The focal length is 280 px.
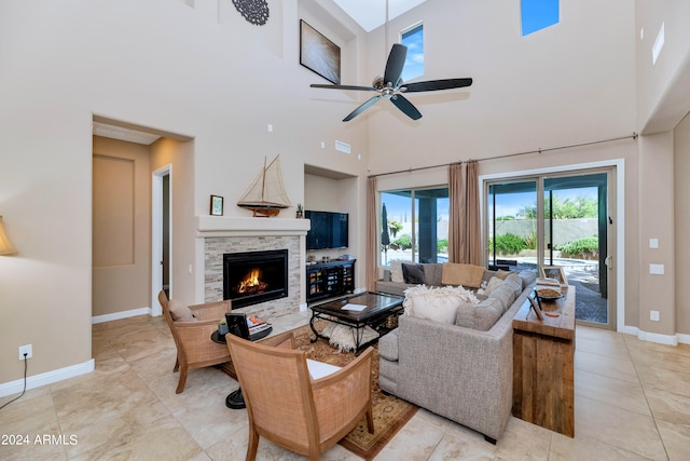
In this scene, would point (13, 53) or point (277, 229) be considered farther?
point (277, 229)

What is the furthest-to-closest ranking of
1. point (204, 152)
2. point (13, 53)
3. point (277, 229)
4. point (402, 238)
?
point (402, 238)
point (277, 229)
point (204, 152)
point (13, 53)

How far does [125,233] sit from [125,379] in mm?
2920

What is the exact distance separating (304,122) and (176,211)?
2760 mm

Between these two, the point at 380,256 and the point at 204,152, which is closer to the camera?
the point at 204,152

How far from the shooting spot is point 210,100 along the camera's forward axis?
13.5ft

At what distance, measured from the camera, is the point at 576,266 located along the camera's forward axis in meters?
4.57

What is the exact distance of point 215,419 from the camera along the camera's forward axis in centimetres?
227

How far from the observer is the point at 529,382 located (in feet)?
7.28

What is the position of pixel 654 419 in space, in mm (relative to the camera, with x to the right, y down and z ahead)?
(2444, 1487, 2246)

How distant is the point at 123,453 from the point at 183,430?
359mm

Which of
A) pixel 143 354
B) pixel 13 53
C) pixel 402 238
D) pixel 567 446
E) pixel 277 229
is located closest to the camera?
pixel 567 446

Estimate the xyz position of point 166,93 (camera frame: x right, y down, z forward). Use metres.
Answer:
(-2.30, -1.76, 3.67)

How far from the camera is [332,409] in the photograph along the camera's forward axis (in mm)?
1684

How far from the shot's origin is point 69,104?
9.62 feet

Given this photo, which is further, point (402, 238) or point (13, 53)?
point (402, 238)

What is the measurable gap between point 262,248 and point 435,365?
3344 millimetres

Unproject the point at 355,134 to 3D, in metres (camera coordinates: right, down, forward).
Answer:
(0.24, -2.21, 6.57)

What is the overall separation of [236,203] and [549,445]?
4.35m

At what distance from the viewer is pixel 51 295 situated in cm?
283

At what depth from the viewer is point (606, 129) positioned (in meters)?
4.19

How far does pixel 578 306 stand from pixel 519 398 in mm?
3340

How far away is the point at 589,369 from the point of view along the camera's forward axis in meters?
3.07
